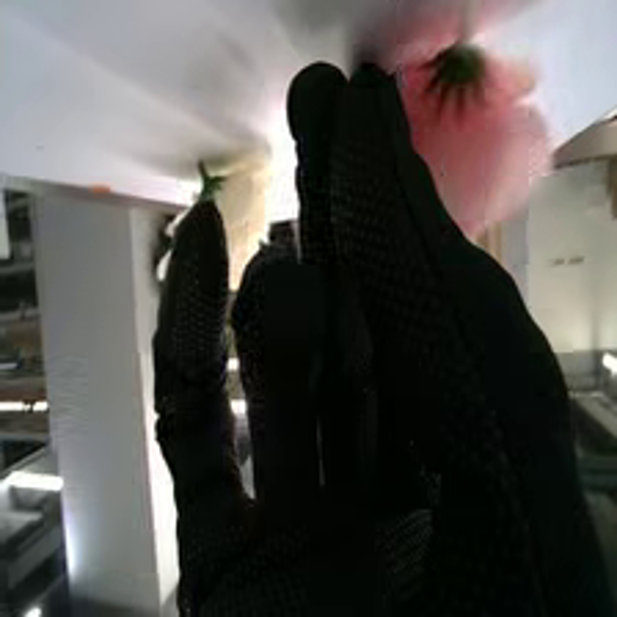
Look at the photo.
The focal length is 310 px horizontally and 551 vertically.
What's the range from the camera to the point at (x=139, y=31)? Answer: 9.1 centimeters
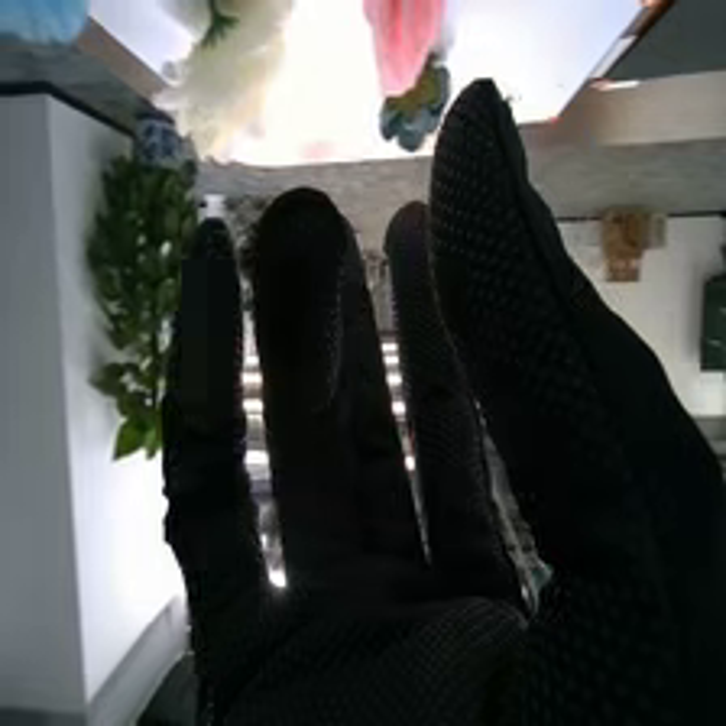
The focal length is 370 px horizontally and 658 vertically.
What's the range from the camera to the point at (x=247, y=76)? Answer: 18.9 centimeters
